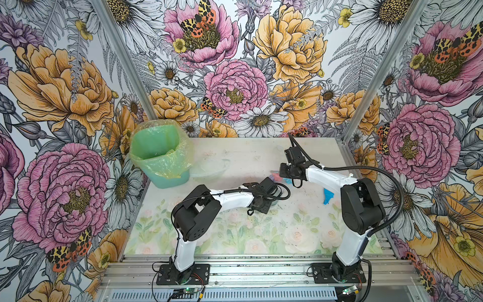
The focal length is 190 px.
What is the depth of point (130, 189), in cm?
91.2
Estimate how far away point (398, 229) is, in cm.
86.3
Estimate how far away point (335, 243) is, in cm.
83.7
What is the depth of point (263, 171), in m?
1.073
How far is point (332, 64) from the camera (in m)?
0.912
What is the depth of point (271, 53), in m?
0.878
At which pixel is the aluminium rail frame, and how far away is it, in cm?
(234, 277), 74.9 cm
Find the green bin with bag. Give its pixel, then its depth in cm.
(163, 149), 100.0 cm
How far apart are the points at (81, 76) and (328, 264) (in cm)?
113.9
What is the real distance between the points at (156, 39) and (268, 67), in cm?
50.9
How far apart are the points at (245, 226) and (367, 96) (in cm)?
92.7
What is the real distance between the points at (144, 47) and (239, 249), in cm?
97.4
